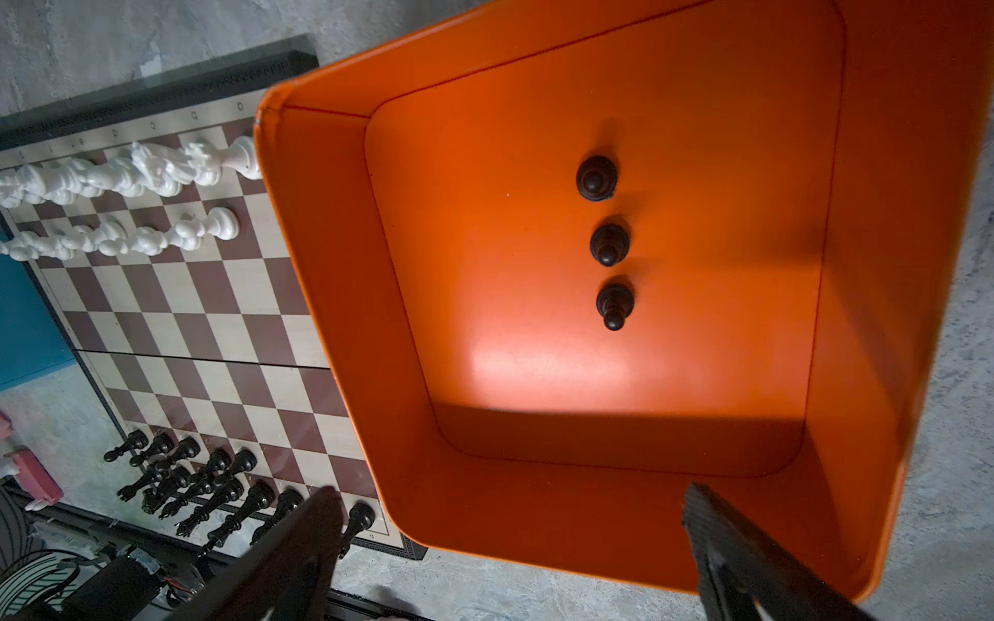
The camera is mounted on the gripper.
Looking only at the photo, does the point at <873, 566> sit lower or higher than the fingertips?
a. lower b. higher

a.

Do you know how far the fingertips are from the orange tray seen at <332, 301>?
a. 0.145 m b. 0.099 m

b.

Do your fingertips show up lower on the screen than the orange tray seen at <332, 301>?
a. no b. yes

b.

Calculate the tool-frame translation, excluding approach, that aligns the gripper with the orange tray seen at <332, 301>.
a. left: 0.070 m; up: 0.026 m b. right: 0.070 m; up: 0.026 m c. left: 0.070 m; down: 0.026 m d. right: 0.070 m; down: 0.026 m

a.

